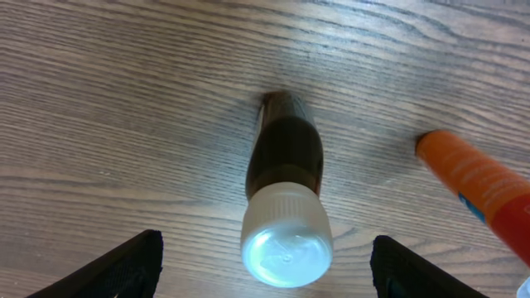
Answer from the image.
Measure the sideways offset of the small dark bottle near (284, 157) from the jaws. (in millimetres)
Best guess: 8 mm right.

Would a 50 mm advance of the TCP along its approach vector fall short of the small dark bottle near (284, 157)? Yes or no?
no

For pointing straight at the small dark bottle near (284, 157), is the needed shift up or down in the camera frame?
Shift up.

